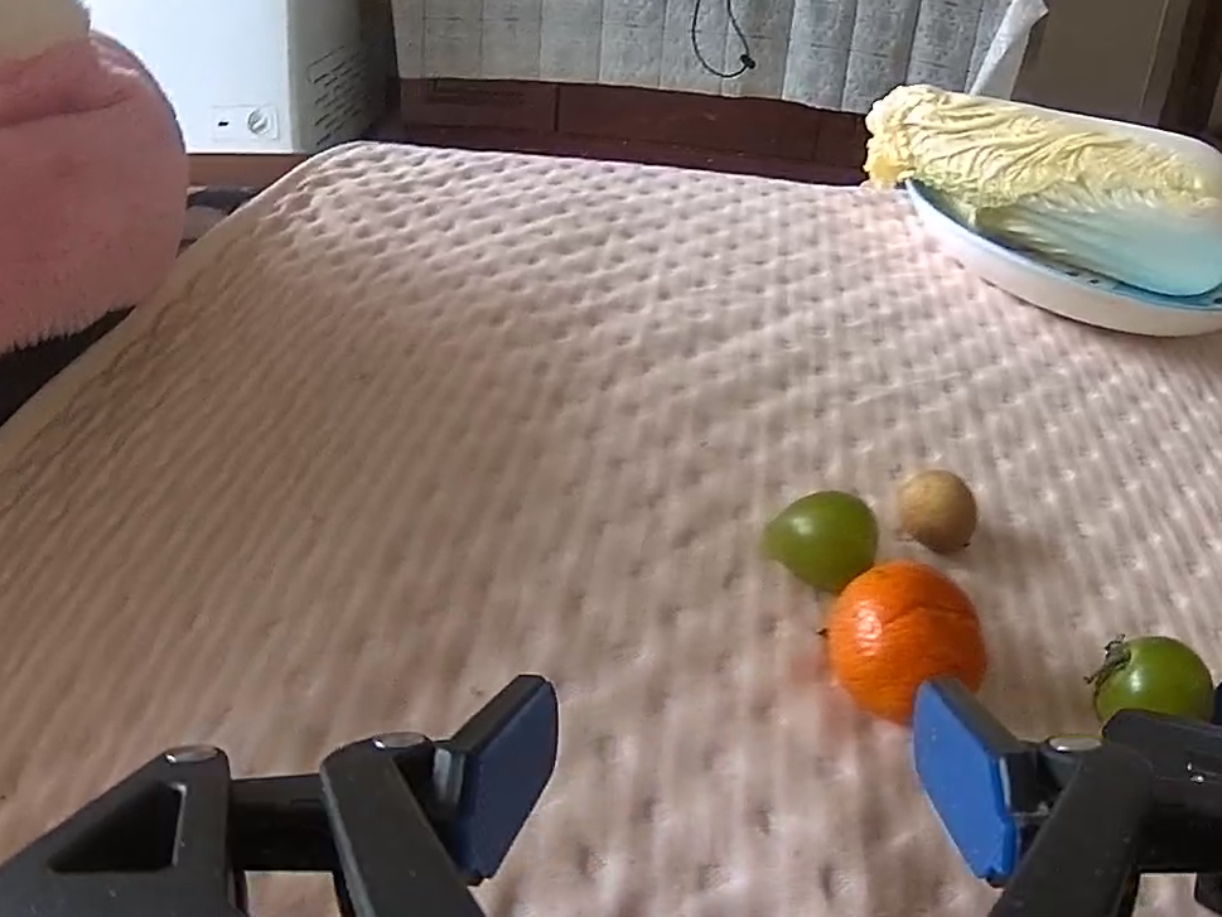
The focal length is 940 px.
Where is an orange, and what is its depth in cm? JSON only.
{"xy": [898, 628], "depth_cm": 20.9}
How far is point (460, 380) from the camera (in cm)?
31.3
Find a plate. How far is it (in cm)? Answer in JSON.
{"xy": [1052, 286], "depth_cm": 39.6}
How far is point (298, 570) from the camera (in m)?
0.23
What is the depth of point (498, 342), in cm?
33.7
